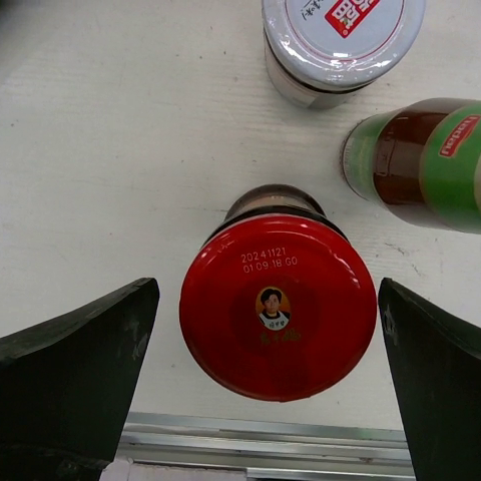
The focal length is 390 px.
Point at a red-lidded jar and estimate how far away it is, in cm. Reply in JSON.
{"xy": [278, 308], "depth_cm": 12.8}
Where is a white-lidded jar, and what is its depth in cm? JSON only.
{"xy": [329, 47], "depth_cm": 14.6}
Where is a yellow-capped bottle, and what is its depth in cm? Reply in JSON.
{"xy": [465, 165], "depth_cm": 10.4}
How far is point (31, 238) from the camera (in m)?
0.26
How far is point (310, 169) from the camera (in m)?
0.25
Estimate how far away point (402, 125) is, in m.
0.15
